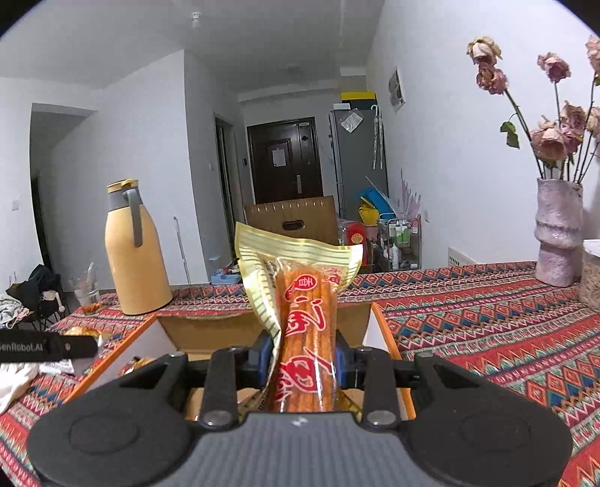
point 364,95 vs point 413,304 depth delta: 2.22 metres.
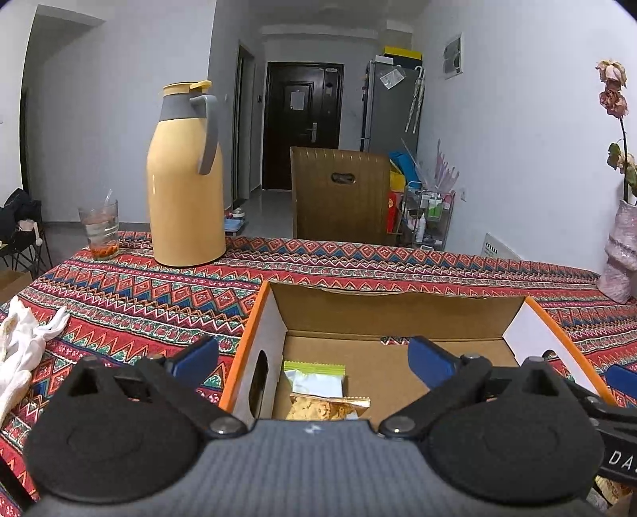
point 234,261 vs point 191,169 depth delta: 0.10 metres.
